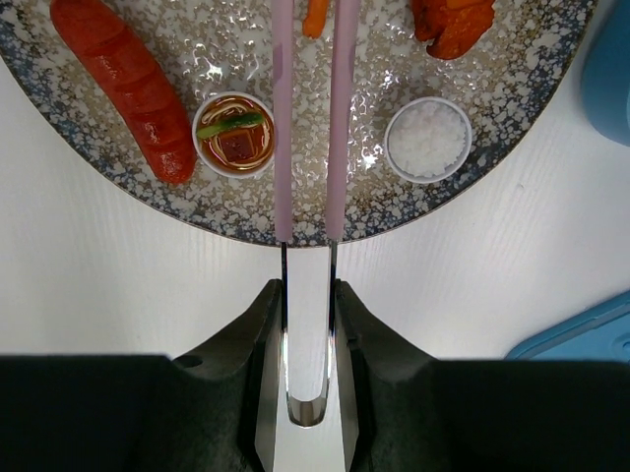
Trimming the picture from its left side, which would disappear sooner: the red sausage at (123, 88) or the white rice cup at (427, 139)? The red sausage
Tap the red sausage at (123, 88) on its side farthest from the white rice cup at (427, 139). Does it scoot left or right as the camera sees it? Right
Which way should the camera turn, right or left, for the speckled plate at (512, 108) to still be visible after whatever is at the centre of the current view has left the frame? Right
Splitting the image down the middle and listing items per half, on which half's list, right or left, does the speckled plate at (512, 108) appear? Right
